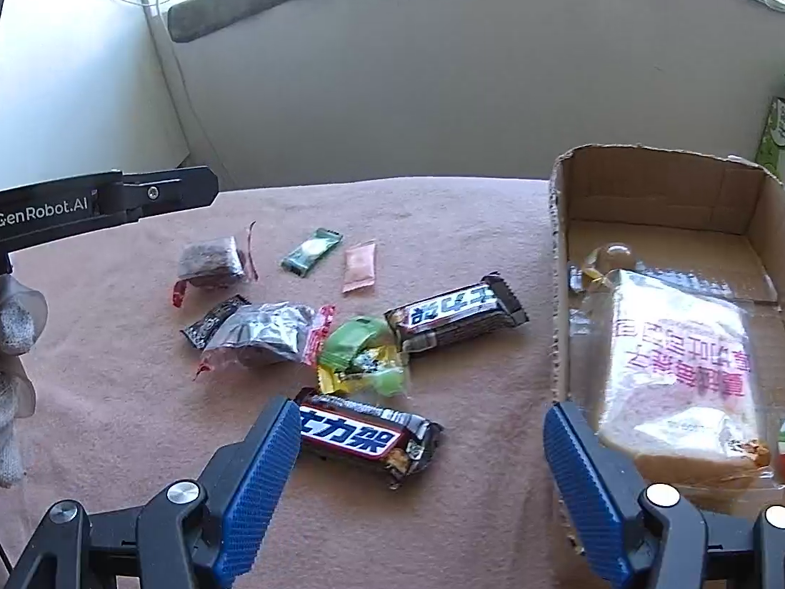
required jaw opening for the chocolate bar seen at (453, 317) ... 0.029 metres
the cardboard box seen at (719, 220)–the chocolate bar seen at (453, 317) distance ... 0.226 metres
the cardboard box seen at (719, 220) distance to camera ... 0.278 metres
